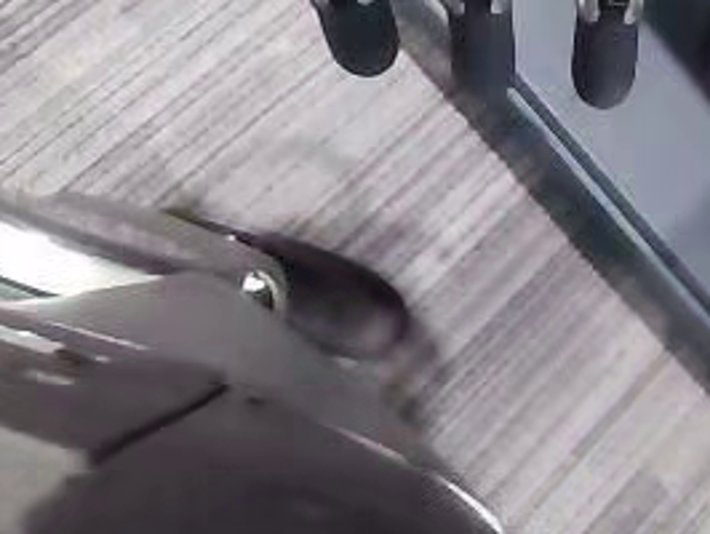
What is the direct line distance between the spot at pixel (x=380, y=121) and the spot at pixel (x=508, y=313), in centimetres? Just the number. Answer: 16.8
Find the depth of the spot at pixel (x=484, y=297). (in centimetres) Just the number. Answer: 60.3
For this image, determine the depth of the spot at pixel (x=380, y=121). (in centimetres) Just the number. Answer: 60.4
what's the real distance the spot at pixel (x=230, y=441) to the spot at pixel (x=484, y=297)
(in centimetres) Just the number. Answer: 46.3
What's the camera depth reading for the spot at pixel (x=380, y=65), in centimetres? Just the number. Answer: 15.7
